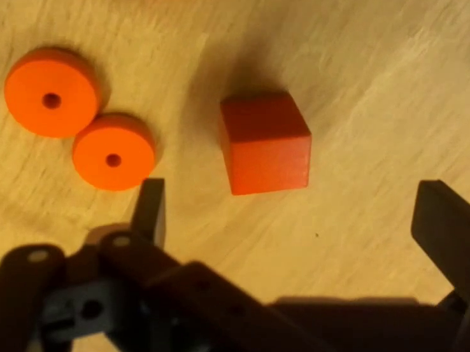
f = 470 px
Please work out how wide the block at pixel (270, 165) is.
About 1.3 in across.
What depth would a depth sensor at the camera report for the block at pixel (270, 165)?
Estimated at 7.2 in.
